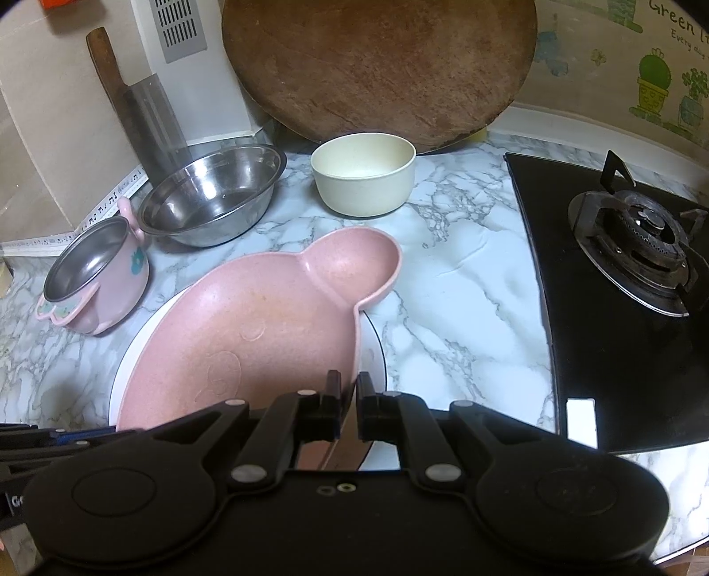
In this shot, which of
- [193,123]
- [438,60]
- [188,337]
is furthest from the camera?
[193,123]

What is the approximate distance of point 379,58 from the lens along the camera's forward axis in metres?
0.317

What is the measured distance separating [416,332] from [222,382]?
0.146 m

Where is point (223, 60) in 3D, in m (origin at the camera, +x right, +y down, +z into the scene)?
(-0.171, -0.330, 0.339)

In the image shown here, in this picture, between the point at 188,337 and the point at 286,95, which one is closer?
the point at 188,337

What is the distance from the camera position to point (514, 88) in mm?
314

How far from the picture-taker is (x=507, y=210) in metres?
0.334

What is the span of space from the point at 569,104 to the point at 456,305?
1.485 feet

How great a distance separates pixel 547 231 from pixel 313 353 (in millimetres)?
273

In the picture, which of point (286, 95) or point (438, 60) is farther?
point (286, 95)

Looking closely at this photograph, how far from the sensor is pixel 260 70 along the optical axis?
33.7 centimetres

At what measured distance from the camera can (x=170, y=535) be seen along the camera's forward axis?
3.6cm

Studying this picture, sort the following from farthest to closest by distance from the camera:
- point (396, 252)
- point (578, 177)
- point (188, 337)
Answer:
point (578, 177) → point (188, 337) → point (396, 252)

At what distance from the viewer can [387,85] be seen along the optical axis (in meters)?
0.346

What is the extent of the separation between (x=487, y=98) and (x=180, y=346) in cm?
43.3

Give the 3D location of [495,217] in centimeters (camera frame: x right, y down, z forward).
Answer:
(16.0, -9.2, 32.8)

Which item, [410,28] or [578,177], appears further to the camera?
[578,177]

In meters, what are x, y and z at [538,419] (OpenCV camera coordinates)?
(0.130, 0.081, 0.190)

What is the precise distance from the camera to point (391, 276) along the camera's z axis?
17.8 cm

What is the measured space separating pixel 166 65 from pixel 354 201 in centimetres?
37.7

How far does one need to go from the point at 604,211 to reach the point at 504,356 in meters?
0.213

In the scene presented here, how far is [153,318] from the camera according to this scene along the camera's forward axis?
0.238m

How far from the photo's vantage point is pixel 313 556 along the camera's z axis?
38mm
